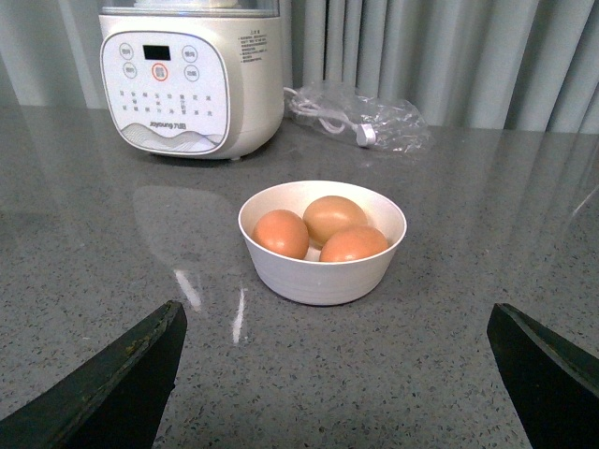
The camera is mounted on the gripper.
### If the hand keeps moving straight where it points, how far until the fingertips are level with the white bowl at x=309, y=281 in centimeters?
roughly 10.6 cm

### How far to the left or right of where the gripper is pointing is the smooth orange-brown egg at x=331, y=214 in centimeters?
1.5 cm right

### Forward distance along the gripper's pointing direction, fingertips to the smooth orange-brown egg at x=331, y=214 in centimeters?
roughly 17.2 cm

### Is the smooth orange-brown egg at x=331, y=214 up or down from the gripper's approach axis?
down

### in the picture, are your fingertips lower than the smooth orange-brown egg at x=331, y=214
yes

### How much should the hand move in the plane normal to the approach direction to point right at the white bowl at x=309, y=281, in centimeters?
0.3 cm left and 7.2 cm down

